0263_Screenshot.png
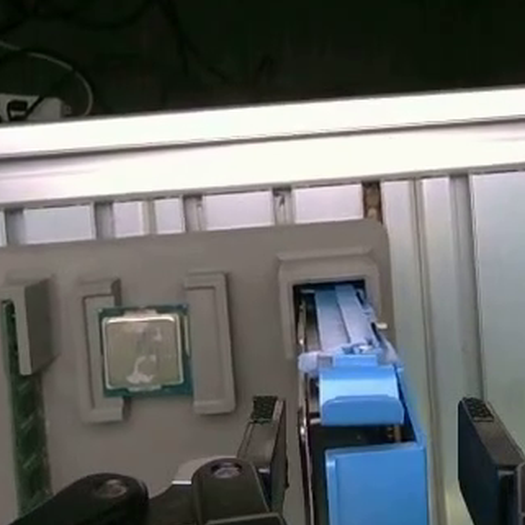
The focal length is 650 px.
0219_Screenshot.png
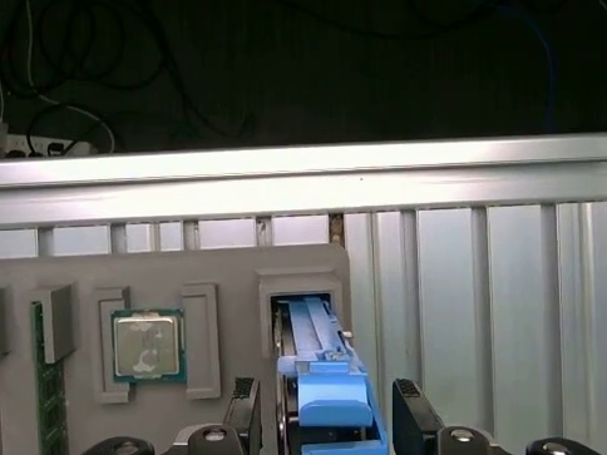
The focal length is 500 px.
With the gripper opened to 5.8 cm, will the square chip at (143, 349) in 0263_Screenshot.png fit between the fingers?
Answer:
Yes
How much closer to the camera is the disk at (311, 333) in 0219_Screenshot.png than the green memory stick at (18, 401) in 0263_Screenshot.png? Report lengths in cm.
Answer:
7.8
